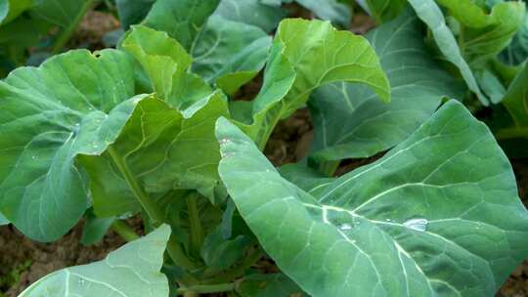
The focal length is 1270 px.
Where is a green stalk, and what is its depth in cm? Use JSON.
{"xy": [151, 210], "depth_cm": 130.2}
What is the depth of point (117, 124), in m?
1.167
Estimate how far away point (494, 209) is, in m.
1.174
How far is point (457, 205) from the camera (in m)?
1.182
